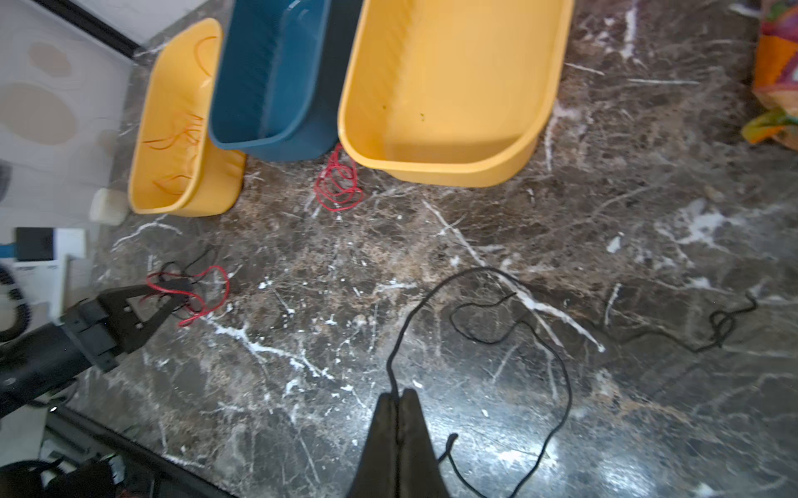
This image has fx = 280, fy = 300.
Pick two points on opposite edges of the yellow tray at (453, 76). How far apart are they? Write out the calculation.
Physical size ≈ 16.1 cm
Opposite edges: (342, 93), (555, 93)
Size in the image = 555 − 342 = 213 px
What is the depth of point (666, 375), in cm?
17.3
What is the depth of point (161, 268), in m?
0.444
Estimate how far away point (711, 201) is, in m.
0.176
